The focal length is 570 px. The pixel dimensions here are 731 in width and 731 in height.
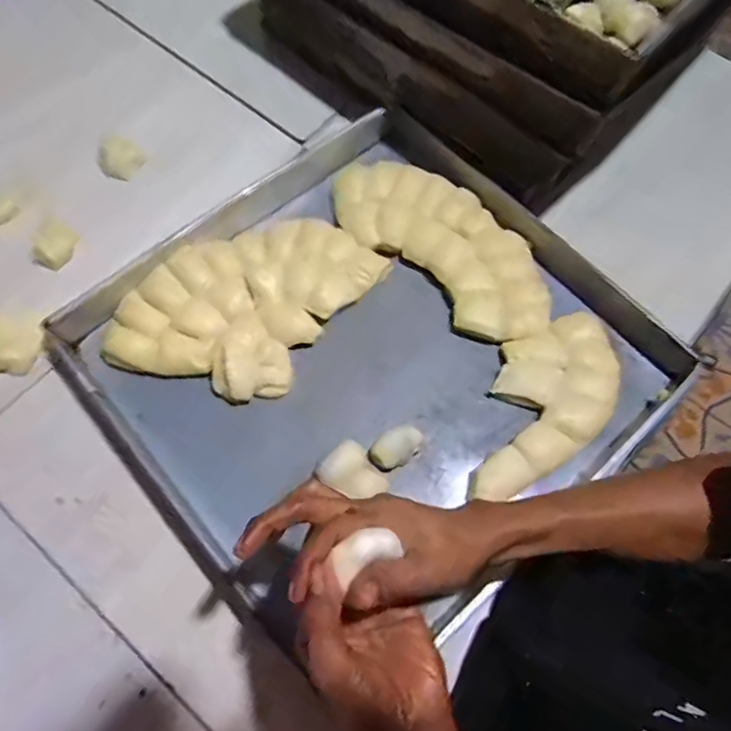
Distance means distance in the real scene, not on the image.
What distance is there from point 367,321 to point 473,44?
28.6 centimetres

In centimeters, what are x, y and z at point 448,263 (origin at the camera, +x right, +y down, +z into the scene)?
(8.9, -10.9, 61.4)

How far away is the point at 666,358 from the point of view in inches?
23.05

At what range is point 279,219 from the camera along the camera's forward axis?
2.070 feet

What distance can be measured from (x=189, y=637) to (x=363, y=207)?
46.7 centimetres

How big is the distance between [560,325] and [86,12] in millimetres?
702

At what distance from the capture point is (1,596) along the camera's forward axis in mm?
499

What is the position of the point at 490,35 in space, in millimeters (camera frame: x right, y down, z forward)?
(115, -305, 528)

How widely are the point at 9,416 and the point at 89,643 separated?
242mm

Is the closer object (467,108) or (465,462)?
(465,462)

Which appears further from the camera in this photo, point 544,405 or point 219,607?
point 544,405

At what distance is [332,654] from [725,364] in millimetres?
1631

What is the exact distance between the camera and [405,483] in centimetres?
54.1

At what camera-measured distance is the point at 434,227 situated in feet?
2.084

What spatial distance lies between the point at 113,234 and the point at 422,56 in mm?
483

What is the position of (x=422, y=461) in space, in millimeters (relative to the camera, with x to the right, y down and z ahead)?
(54, 92, 544)

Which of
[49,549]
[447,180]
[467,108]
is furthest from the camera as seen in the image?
[447,180]

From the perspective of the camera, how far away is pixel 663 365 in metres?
0.594

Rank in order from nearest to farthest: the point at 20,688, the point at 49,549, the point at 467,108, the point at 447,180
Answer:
the point at 20,688, the point at 49,549, the point at 467,108, the point at 447,180

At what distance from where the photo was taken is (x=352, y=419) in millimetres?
568

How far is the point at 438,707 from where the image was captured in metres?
0.331

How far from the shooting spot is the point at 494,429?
55.9 cm

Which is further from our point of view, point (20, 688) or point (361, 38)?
point (361, 38)
